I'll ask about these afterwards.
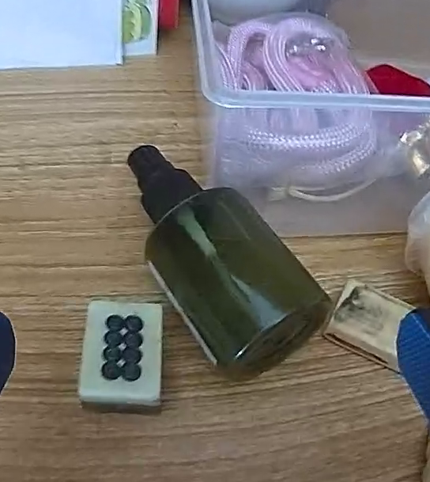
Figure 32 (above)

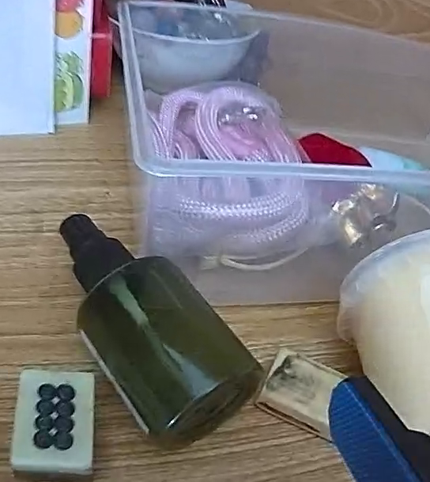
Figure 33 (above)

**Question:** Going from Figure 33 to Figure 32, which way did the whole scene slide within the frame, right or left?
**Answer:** right

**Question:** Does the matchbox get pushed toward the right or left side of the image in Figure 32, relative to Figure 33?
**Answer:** right

